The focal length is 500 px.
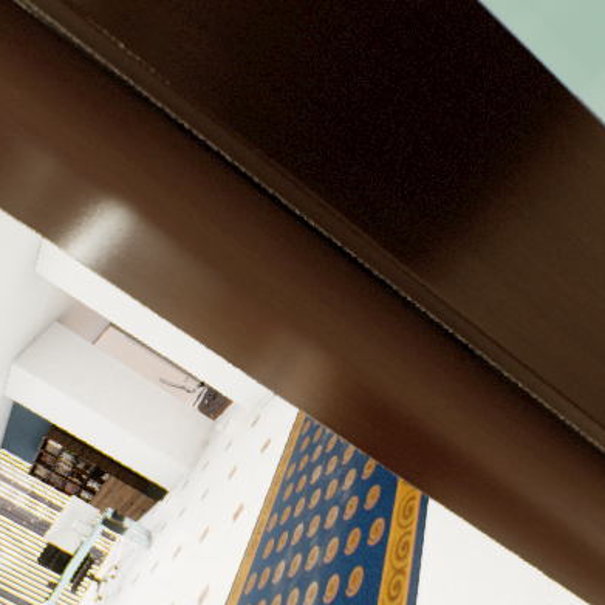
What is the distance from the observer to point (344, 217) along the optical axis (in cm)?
49

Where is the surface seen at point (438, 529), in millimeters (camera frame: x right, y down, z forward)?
(535, 902, 1847)

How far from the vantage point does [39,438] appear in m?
8.93

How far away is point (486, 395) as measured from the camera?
0.59 meters

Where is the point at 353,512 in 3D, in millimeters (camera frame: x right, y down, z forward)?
(265, 1107, 2453)

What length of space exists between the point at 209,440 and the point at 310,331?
24.8ft

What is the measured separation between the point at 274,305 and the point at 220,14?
0.29 meters

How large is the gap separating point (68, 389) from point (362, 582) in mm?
6281

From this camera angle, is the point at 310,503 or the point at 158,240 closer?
the point at 158,240

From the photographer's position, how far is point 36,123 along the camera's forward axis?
55cm

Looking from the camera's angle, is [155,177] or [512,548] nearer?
[155,177]

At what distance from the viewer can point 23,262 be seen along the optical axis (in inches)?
205

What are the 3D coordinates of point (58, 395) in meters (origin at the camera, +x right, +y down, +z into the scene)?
(-3.59, 1.40, 7.08)

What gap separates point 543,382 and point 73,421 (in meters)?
8.07

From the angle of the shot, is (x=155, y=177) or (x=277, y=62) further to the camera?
(x=155, y=177)

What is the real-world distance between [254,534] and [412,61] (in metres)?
3.51

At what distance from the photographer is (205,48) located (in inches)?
19.0

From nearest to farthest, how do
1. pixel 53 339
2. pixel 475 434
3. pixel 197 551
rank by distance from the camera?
pixel 475 434 < pixel 197 551 < pixel 53 339

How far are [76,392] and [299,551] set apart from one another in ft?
18.2

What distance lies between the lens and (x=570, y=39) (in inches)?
139

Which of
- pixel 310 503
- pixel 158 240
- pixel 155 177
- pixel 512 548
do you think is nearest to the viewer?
pixel 155 177

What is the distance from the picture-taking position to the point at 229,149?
495mm

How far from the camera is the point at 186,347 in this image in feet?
18.7
